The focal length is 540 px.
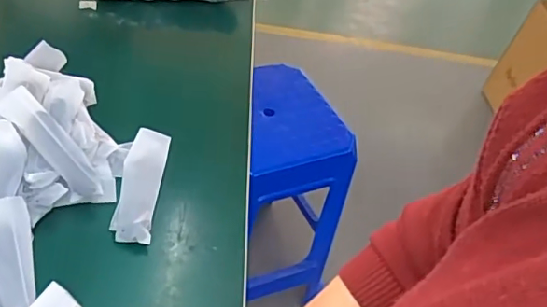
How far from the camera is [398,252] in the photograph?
0.444 m

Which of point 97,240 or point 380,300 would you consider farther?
point 97,240

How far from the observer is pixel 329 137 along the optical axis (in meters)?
1.151

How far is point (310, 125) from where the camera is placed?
3.802 ft

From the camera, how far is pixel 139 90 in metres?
1.154

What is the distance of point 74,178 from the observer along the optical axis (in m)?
0.608

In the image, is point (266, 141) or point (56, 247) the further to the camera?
point (266, 141)

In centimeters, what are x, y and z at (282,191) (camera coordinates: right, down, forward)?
(1.3, 7.6, 109.9)

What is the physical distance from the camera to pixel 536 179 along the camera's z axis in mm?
245

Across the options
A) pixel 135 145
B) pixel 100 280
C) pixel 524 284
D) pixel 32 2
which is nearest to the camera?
pixel 524 284

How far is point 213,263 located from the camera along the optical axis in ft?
2.091

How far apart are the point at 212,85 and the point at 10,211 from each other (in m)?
0.694

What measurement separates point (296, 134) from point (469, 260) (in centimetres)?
88.6

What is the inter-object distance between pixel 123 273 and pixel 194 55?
63.0 centimetres

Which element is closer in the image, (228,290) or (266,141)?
(228,290)

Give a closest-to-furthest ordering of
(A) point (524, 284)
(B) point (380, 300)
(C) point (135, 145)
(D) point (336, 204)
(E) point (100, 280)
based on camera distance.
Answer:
1. (A) point (524, 284)
2. (B) point (380, 300)
3. (E) point (100, 280)
4. (C) point (135, 145)
5. (D) point (336, 204)

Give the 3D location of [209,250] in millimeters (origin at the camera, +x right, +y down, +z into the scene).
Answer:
(-78, 116, 645)

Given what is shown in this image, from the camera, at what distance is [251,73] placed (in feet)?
3.945

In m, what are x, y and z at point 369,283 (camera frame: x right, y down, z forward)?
(0.071, 0.099, 0.439)

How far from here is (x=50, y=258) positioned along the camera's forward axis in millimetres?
571

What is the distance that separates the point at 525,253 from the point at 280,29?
2203 millimetres

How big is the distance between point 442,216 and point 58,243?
1.349 feet

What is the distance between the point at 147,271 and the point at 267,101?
2.042 ft
